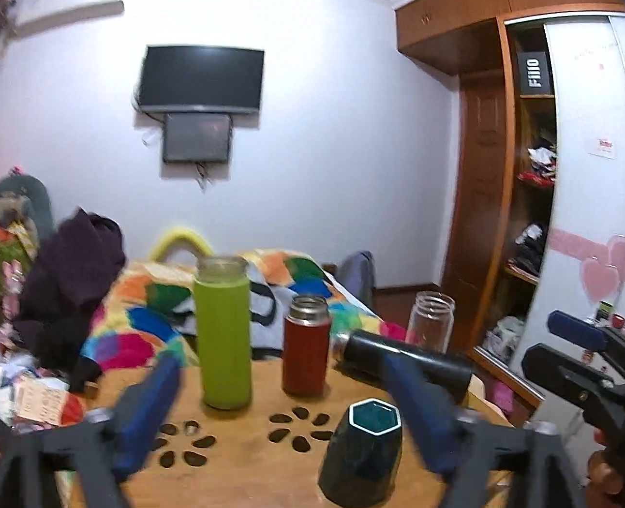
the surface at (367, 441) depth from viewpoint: 18.6 cm
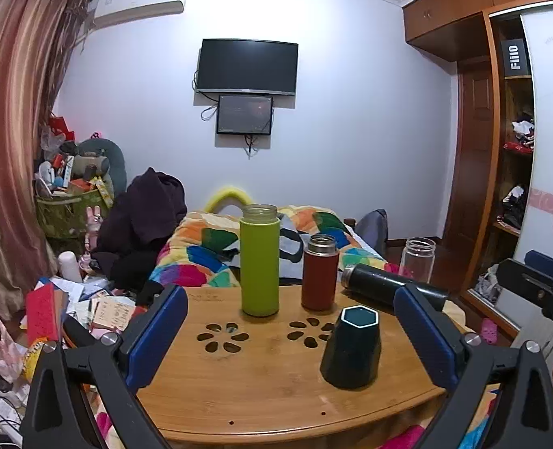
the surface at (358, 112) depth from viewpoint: 182.6 cm
